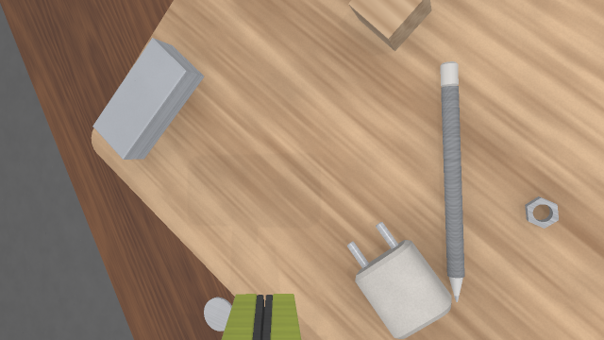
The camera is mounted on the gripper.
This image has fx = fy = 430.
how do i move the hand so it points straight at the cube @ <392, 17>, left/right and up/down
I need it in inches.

Right by 2.2 in, up by 2.7 in

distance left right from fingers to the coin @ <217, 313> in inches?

Left by 1.6 in

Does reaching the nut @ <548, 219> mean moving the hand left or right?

Right

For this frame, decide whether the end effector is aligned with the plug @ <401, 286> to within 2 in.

No

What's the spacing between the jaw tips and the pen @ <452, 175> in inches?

Approximately 4.9 in

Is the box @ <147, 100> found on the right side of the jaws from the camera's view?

No

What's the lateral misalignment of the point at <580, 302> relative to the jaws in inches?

Right by 5.8 in

